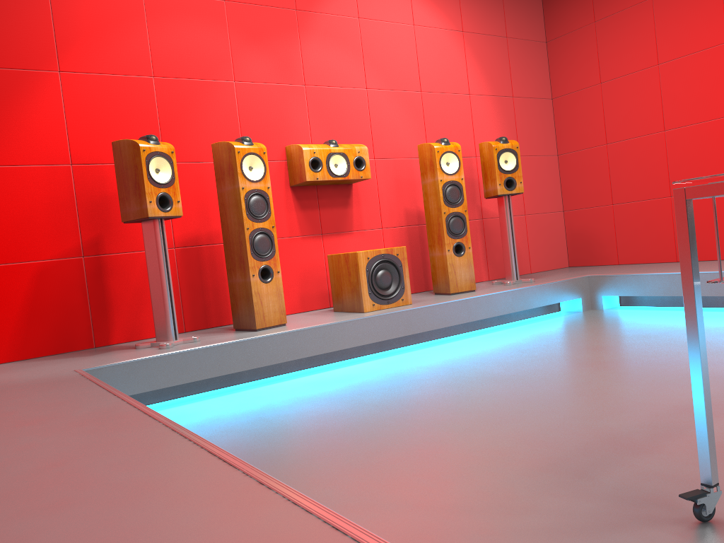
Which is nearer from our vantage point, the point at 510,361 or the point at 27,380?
the point at 27,380

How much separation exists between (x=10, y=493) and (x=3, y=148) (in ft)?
8.47

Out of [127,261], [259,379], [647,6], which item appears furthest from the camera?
[647,6]

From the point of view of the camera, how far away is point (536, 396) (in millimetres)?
2352

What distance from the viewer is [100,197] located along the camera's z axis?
3456 mm

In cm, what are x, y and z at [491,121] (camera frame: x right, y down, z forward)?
(106, -123, 514)

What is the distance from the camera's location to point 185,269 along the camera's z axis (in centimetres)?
371

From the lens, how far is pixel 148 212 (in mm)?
3026

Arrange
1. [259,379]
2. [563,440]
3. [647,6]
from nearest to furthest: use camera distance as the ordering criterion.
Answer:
[563,440]
[259,379]
[647,6]

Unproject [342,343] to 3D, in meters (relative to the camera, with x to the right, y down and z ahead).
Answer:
(-0.10, 0.39, 3.36)

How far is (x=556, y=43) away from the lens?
5.46 metres

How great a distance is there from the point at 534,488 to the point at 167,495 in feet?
2.93

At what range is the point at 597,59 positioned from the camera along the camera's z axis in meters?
5.14

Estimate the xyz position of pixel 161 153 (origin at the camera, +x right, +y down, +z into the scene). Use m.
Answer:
(-0.99, -0.58, 3.11)

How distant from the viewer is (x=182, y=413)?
274 cm

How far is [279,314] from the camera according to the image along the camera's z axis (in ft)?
11.3

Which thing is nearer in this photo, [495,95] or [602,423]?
[602,423]

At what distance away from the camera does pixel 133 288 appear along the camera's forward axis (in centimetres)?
354

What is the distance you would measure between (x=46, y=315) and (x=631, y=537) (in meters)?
3.02

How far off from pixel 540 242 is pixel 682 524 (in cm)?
431

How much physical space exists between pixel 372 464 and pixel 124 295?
221cm

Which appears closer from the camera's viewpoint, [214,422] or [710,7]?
[214,422]

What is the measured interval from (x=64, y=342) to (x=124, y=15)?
1.86 m
